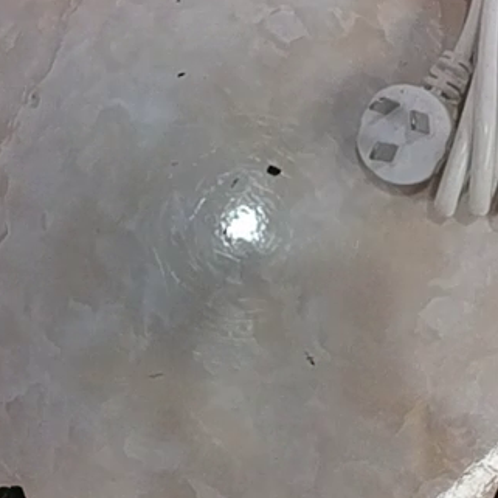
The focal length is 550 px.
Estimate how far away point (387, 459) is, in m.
0.20
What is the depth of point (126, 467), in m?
0.21
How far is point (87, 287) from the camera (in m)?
0.21
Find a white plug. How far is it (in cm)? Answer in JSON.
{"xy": [405, 134], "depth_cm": 18.0}
